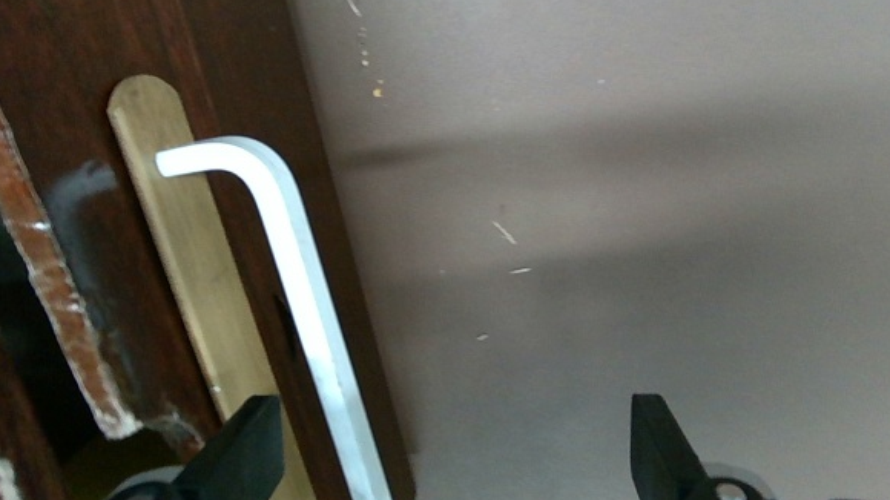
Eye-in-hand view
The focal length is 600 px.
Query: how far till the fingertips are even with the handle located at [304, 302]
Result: 1.0 cm
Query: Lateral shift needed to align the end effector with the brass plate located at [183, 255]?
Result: left by 7.5 cm
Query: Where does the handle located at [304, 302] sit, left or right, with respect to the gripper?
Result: left
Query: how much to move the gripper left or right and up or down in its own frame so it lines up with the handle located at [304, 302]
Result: left by 4.5 cm and up by 2.7 cm
